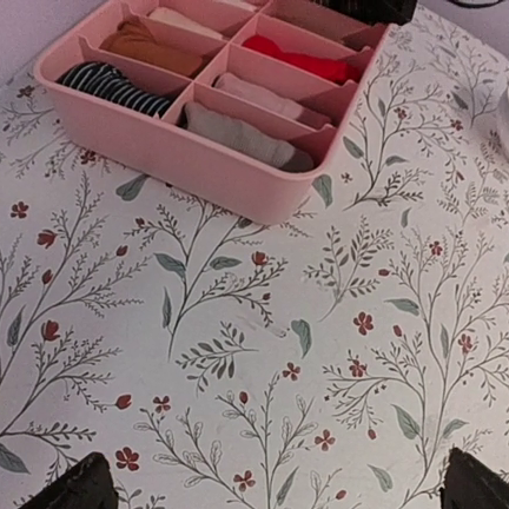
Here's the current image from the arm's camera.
(1) How far is the striped cloth at x=97, y=79 beyond where the jaws currently end, along the gripper axis, in cm?
Solution: 23.9 cm.
(2) Is the striped cloth at x=97, y=79 on the left or right of the gripper as seen in the photo?
Solution: Left.
